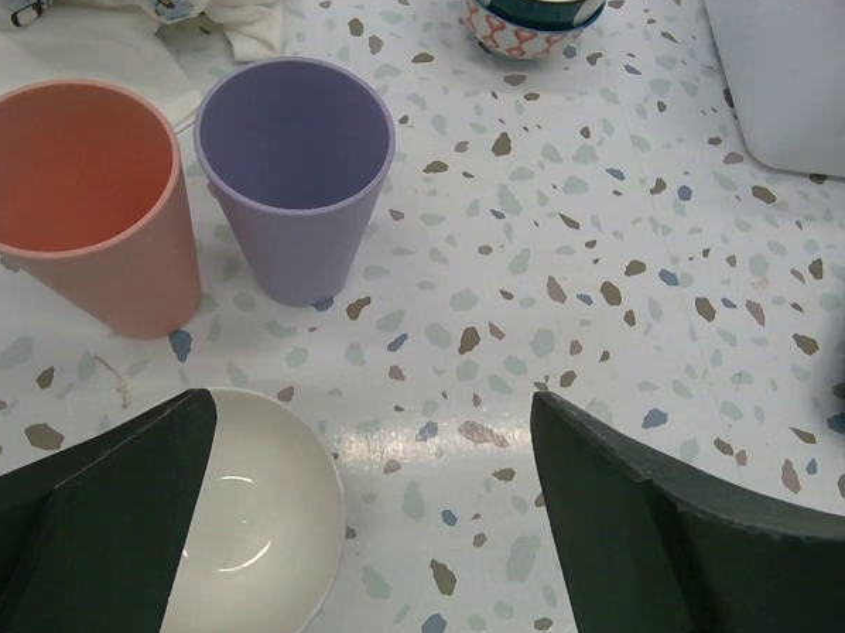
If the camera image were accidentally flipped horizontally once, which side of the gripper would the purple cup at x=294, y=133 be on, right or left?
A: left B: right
B
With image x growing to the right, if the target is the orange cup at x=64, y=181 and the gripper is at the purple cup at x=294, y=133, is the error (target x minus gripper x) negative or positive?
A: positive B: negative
B
